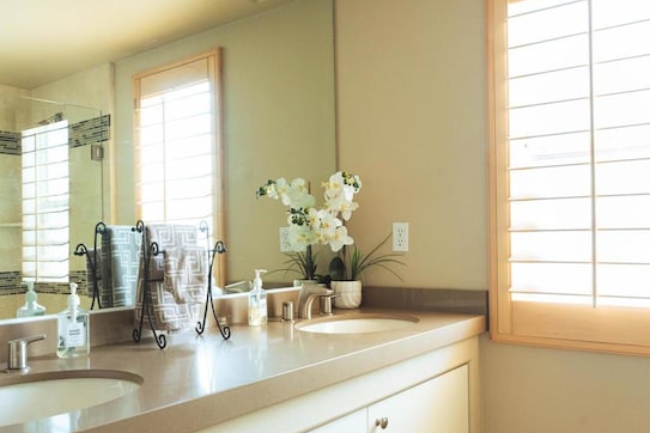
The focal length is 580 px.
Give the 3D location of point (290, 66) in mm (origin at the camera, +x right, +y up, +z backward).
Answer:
(-140, 604, -2343)

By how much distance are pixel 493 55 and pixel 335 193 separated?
760mm

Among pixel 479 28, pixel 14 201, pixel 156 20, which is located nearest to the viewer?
pixel 14 201

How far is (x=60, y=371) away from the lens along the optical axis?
4.02 feet

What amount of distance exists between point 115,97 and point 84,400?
33.4 inches

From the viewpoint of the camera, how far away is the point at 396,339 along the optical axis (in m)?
1.59

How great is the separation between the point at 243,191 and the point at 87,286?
72cm

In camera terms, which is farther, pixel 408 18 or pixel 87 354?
pixel 408 18

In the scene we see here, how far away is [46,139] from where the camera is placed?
56.1 inches

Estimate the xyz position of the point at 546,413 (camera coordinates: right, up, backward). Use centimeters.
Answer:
(76, -68, -198)

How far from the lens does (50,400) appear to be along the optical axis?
120 centimetres

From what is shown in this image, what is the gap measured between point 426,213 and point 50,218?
4.42ft

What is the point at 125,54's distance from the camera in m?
1.70

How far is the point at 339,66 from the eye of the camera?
2.51 meters

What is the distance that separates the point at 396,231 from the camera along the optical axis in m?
2.32

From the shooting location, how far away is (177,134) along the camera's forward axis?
187 cm

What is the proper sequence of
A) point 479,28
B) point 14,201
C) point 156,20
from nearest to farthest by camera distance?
1. point 14,201
2. point 156,20
3. point 479,28

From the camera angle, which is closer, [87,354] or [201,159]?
[87,354]

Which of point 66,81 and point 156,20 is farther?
point 156,20

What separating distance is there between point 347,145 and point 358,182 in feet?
0.90

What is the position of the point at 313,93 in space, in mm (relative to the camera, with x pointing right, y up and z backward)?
(-50, 512, -2428)

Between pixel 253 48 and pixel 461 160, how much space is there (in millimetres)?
884

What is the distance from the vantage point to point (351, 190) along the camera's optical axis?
7.32ft
